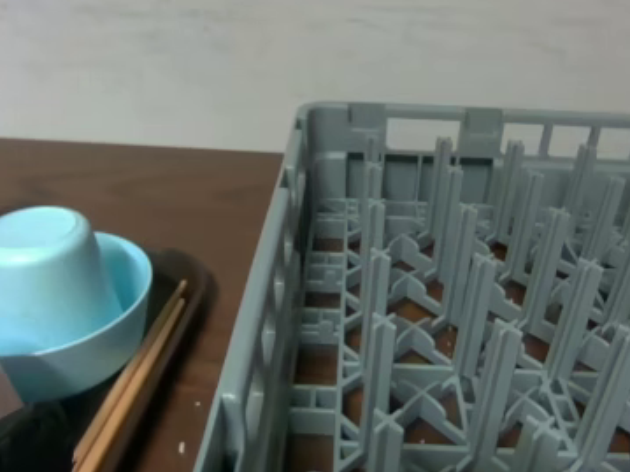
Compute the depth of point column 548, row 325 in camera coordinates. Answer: roughly 13.8 in
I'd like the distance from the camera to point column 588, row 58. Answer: roughly 20.0 in
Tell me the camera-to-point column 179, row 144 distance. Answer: roughly 24.0 in
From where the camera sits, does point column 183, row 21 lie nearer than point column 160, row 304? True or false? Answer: false
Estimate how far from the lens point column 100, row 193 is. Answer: roughly 20.5 in
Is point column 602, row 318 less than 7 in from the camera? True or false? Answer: false
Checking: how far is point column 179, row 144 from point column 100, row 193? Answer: roughly 4.6 in
